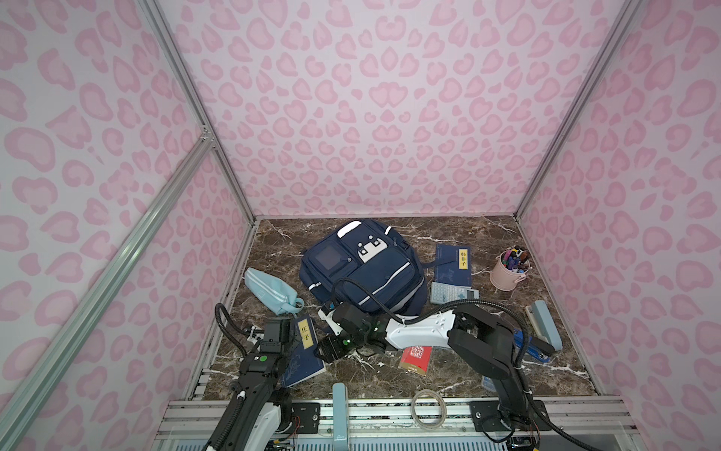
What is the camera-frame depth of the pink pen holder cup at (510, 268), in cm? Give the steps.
Actual size: about 16.5 cm
Edge pixels: (492, 285), (527, 250)
Apparent size = sqrt((527 - 492)^2 + (285 - 250)^2) = 49 px
Focal length: about 280 px
Distance = focal length * actual size / apparent size = 280 * 16.5 / 49 = 94.3 cm
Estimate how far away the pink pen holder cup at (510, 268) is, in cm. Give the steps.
Actual size: about 11.5 cm
Edge pixels: (497, 255), (523, 281)
Apparent size = sqrt((523 - 497)^2 + (281 - 255)^2) = 37 px
Distance = focal length * actual size / apparent size = 280 * 11.5 / 37 = 87.0 cm
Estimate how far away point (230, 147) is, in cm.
100.9
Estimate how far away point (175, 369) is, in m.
0.807
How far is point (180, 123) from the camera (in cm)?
83.7
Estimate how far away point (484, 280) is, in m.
1.023
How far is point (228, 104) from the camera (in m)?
0.899
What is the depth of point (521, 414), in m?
0.625
